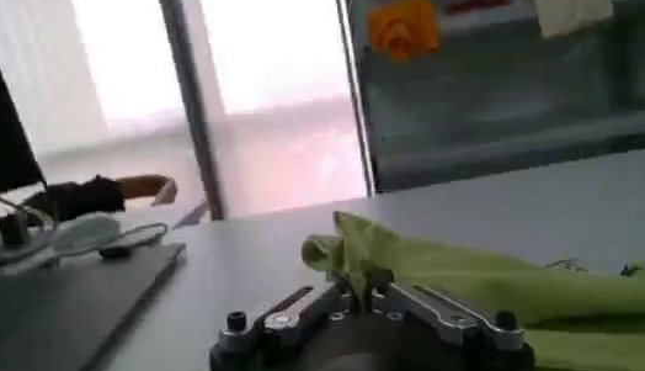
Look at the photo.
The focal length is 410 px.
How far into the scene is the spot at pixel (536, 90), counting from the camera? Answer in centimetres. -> 143.3
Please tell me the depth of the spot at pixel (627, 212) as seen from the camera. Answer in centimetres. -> 38.8
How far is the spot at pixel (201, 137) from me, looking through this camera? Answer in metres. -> 1.774
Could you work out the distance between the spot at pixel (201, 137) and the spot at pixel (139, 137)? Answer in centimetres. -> 29.2
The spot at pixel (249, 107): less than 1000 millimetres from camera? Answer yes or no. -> no
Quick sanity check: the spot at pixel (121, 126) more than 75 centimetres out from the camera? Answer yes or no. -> yes
